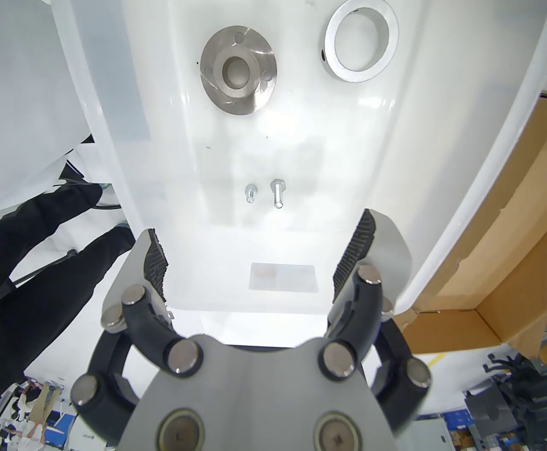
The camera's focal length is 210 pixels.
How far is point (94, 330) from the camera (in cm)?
184.0
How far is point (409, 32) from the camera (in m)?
0.13
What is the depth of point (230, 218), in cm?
23.2
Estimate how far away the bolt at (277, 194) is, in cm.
21.0
